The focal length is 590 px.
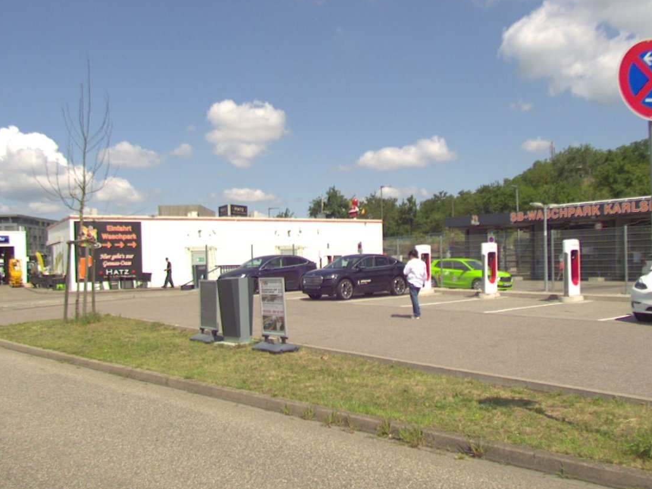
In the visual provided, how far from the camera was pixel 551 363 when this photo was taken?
852 cm

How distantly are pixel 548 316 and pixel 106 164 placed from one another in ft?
36.6

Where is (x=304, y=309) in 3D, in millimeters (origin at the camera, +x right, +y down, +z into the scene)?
(-702, 2078, 19593)

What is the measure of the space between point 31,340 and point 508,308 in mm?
12360

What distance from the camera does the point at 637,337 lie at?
10.8 meters

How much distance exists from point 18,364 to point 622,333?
11.1m

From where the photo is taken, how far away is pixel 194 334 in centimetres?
1263

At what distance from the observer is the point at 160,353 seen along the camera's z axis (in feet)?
33.0

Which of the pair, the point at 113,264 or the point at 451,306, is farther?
the point at 113,264

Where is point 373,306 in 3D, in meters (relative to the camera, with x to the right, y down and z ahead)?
(1.48, 1.93, 18.78)

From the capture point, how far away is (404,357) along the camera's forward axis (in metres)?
9.07

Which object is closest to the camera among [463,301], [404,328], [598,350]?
[598,350]

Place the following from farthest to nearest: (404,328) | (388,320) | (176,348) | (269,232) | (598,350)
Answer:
(269,232), (388,320), (404,328), (176,348), (598,350)

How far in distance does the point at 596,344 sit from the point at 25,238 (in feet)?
167

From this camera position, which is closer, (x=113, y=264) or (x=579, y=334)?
(x=579, y=334)

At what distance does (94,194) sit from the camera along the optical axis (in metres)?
14.0

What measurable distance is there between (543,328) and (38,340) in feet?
35.0

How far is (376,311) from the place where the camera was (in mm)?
17510

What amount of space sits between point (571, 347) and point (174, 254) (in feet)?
104

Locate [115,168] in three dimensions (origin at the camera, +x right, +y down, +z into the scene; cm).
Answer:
(-493, -172, 1384)

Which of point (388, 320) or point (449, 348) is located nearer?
point (449, 348)

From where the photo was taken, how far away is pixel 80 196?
13.9 meters

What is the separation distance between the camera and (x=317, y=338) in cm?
1186
